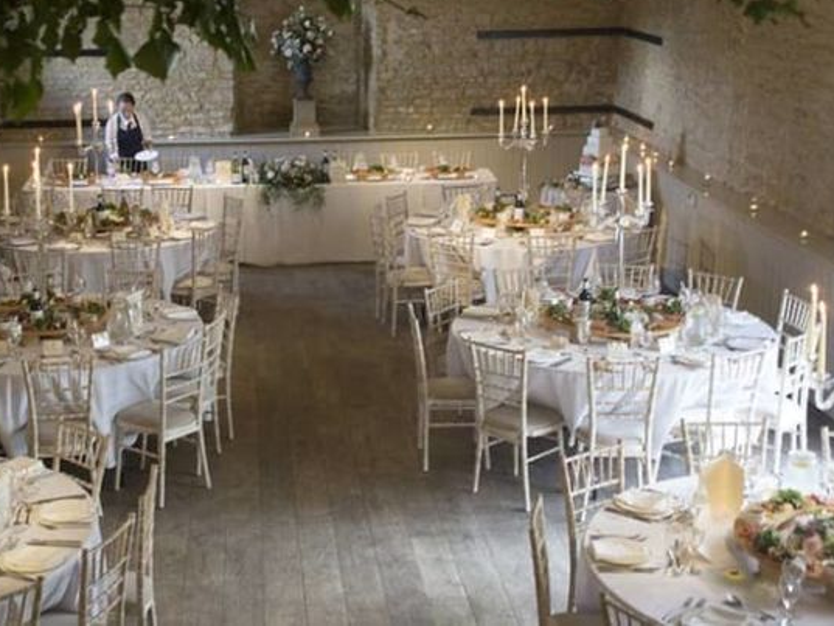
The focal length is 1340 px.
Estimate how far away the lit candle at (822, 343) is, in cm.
652.3
